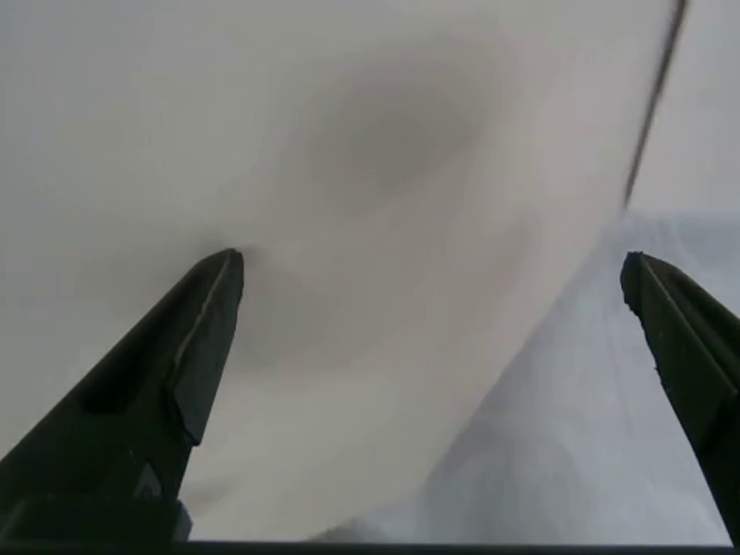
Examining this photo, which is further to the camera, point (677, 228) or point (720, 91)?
point (677, 228)

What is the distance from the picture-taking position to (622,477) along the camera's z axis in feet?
1.881

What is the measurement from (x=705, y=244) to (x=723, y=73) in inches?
14.10

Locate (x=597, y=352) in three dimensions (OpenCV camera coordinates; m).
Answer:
(0.285, 0.094, 0.619)

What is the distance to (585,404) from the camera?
609mm

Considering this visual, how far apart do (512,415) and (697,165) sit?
14.12 inches

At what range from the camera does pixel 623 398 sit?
1.952ft

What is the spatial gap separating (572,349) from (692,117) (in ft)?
1.097

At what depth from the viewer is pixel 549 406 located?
62.3 cm

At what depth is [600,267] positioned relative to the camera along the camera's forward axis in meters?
0.652

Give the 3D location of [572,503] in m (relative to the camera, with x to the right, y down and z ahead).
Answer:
(0.240, 0.267, 0.585)

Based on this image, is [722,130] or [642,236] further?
[642,236]

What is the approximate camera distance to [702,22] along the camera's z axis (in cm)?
29.0

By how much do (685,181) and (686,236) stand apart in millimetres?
197

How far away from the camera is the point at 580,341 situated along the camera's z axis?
0.631 m

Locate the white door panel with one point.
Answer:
(293, 184)

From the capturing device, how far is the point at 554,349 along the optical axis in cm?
64.1
